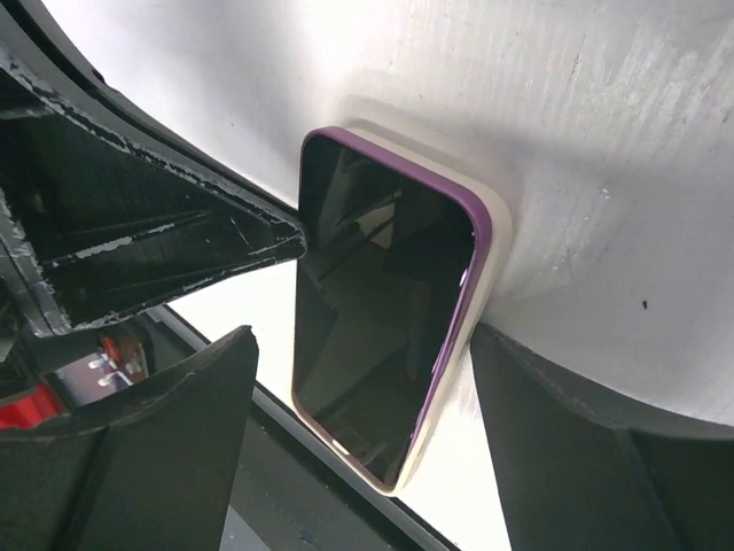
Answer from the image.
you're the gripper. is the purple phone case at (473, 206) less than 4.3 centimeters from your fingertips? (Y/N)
N
